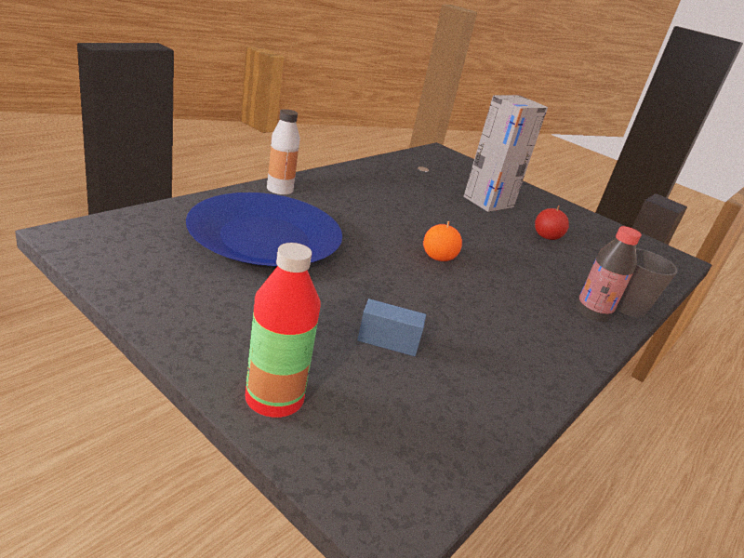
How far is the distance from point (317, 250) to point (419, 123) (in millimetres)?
2525

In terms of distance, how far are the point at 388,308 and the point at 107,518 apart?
3.550 ft

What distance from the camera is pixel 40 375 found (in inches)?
68.42

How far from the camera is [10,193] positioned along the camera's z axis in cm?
259.7

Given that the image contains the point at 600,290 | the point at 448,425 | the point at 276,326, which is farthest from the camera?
the point at 600,290

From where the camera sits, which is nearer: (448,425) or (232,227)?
(448,425)

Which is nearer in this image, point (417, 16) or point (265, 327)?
point (265, 327)

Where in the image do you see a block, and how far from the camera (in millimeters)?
[391, 327], 703 millimeters

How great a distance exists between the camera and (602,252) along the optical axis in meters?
0.844

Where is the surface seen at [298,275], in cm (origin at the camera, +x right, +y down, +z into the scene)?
(-6.5, -0.3, 52.7)

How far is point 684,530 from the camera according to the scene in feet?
5.571

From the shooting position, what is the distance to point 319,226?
934 millimetres

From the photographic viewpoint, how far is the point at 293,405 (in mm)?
593

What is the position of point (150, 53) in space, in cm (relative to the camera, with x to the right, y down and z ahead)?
(-86.9, -88.4, 230.6)

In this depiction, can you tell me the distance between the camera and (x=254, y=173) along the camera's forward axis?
10.793ft

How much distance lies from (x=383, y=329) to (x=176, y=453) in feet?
3.669

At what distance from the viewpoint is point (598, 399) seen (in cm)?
214.1

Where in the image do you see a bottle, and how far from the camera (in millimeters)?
(284, 153), 1002 millimeters

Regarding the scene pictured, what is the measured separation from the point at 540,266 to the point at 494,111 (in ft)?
1.029
